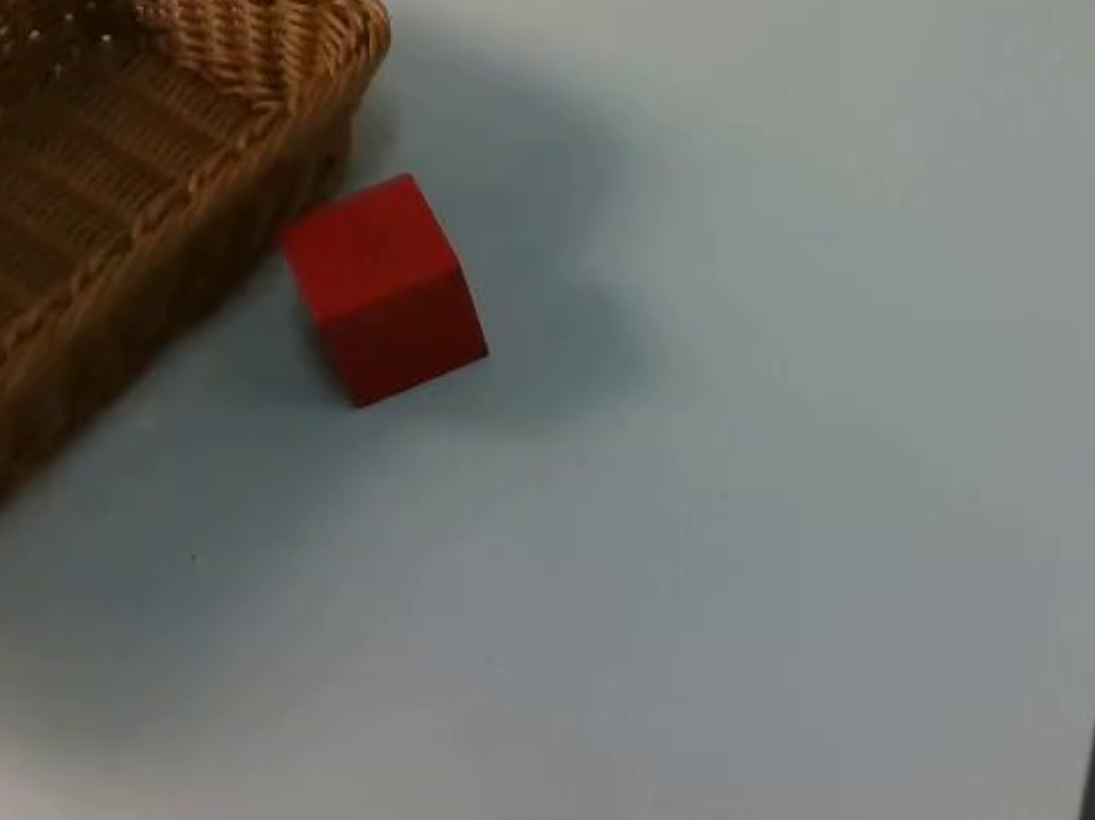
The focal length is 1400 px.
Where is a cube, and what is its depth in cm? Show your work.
Location: (386, 285)
Opposite edges: (347, 198), (420, 385)
Size in the image = √((420 - 347)² + (385 - 198)²) = 201 px
Actual size ≈ 6.7 cm
Depth = focal length × actual size / size in the image = 1400 × 6.7 / 201 = 46.7 cm
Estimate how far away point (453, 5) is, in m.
0.602
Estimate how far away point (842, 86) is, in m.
0.553
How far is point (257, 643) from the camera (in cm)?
43.4
